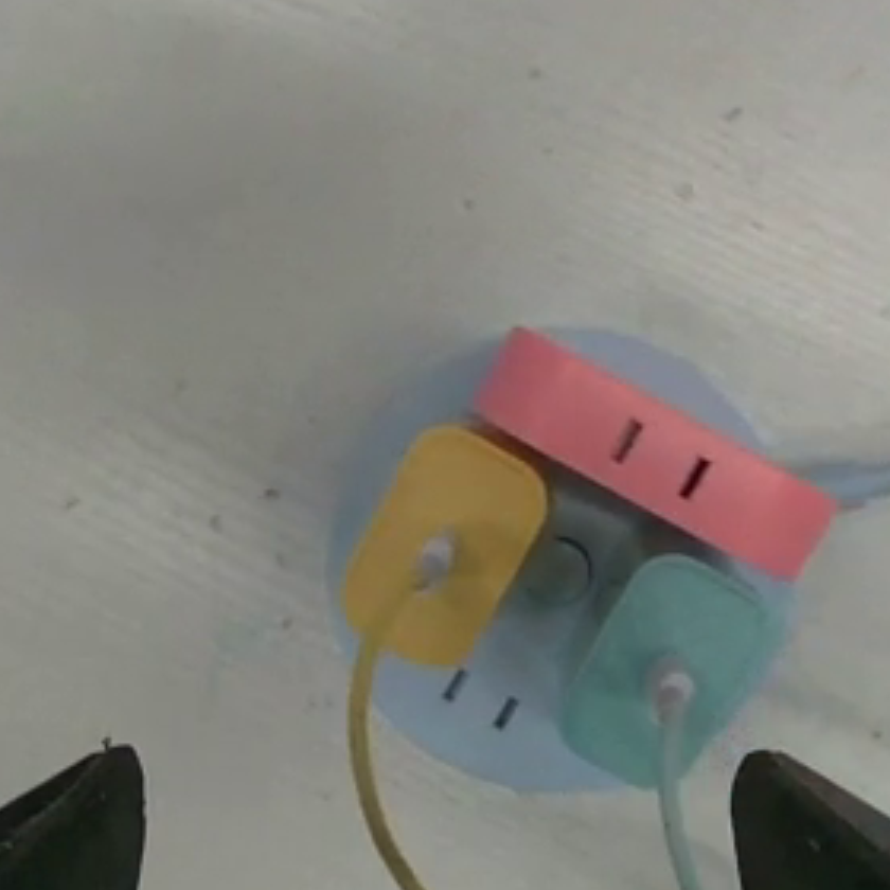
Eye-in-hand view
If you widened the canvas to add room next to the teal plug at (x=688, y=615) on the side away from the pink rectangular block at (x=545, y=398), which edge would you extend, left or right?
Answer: right
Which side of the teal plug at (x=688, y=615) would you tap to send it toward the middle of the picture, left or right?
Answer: right
